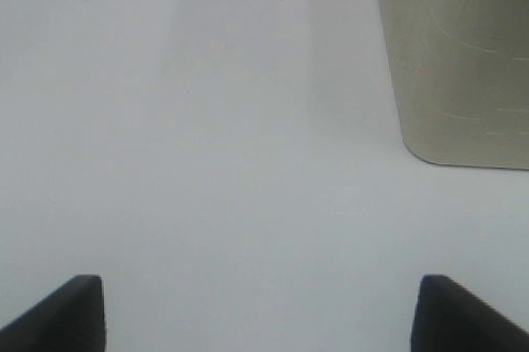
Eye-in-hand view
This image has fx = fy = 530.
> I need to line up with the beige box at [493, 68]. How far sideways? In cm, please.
right: 17.0
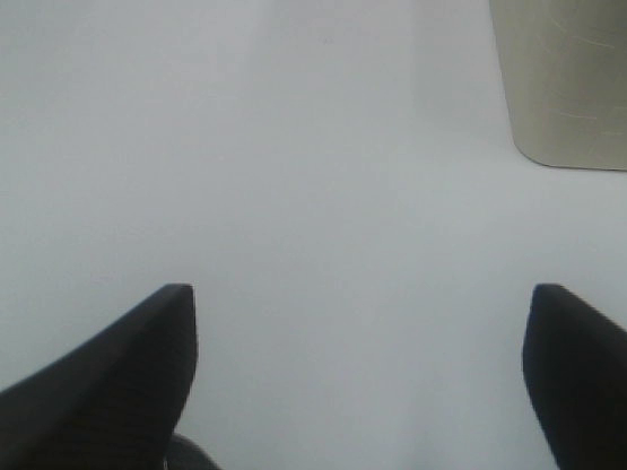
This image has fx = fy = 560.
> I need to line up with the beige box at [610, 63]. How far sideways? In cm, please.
right: 17.1
